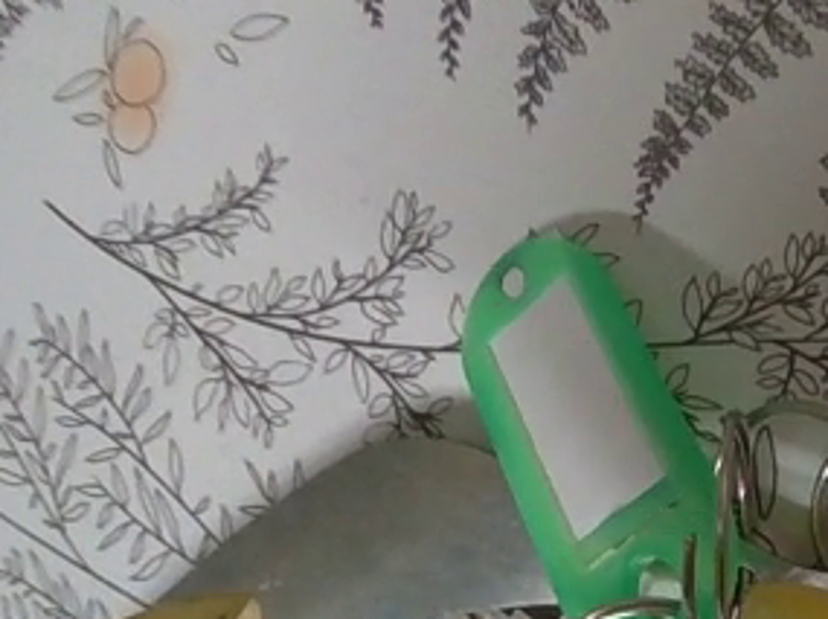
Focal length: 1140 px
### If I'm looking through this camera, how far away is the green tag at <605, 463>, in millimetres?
Around 119 millimetres.

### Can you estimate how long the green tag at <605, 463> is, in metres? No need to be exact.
Around 0.04 metres.

